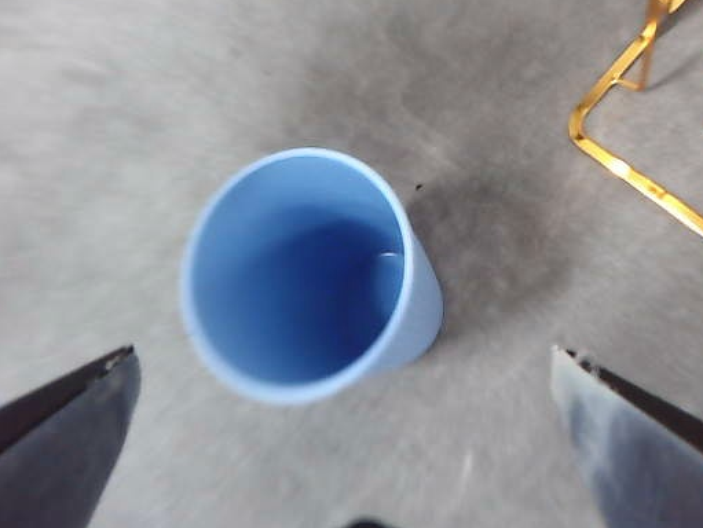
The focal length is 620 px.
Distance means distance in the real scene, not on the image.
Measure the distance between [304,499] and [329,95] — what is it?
0.666ft

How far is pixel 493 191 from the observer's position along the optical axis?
28.9 cm

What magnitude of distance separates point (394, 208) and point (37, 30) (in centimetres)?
34.2

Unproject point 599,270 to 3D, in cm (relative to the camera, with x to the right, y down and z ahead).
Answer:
(10.7, 0.3, 26.7)

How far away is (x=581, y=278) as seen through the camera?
269 millimetres

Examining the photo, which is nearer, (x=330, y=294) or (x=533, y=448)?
(x=533, y=448)

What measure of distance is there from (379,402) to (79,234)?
0.679 ft

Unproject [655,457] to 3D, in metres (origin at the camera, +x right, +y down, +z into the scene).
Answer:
(0.049, 0.031, 0.101)

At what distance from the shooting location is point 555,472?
259 millimetres

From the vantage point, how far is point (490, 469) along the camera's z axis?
0.268m

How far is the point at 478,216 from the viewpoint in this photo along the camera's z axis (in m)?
0.290

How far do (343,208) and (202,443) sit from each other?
14.8 cm

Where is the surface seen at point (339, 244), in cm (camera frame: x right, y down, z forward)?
(-0.6, -0.9, 28.1)

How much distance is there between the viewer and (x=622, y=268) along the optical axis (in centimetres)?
26.4

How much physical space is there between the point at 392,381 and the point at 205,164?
0.161 m

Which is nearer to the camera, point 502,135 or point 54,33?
point 502,135

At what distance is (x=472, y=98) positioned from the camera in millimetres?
301

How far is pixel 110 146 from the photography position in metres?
0.373

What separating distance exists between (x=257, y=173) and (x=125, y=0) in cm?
24.7

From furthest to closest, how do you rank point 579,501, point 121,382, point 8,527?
point 579,501 → point 121,382 → point 8,527

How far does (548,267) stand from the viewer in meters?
0.275

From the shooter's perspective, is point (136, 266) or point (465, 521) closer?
point (465, 521)

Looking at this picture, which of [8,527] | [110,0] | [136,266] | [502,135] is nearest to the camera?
[8,527]
